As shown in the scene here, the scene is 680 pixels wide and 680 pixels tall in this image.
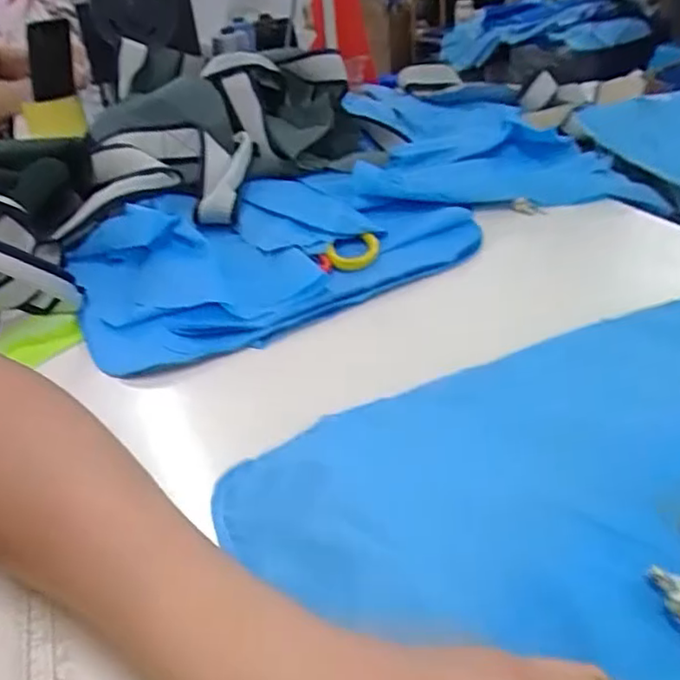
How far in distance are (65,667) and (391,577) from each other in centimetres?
13.1

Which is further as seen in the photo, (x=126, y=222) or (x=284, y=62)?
(x=284, y=62)

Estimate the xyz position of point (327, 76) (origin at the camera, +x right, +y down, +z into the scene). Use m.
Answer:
(-0.014, -0.302, 0.721)

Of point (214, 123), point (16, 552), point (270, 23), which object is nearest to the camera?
point (16, 552)

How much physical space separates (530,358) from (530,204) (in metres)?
0.28

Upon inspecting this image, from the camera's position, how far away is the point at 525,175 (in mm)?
634

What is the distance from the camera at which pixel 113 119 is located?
660 millimetres

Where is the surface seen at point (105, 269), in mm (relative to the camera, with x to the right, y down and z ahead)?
(-192, -57, 517)

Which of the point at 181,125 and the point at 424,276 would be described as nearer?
the point at 424,276

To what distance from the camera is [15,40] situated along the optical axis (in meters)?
1.62

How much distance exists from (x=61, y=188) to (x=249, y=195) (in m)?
0.18

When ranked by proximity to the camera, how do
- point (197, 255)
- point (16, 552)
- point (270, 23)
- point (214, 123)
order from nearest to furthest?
1. point (16, 552)
2. point (197, 255)
3. point (214, 123)
4. point (270, 23)

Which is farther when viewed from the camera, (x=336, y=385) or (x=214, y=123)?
(x=214, y=123)

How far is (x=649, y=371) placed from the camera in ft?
1.09

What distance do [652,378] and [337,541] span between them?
0.19 m

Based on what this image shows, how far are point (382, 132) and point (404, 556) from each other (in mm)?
587

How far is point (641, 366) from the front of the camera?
33.6cm

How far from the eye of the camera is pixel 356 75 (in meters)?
1.04

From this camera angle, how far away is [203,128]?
2.021 feet

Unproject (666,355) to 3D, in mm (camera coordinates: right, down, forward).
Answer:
(177, 8, 342)

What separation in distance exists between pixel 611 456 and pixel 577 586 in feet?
0.22

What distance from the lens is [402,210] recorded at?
599 millimetres

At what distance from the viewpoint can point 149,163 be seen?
2.004 ft
